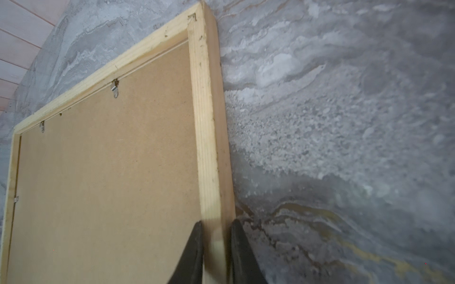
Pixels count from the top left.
Determine whether the metal clip located at 114,87 is within 9 inches of the end-effector fingertips. (yes/no)
=> yes
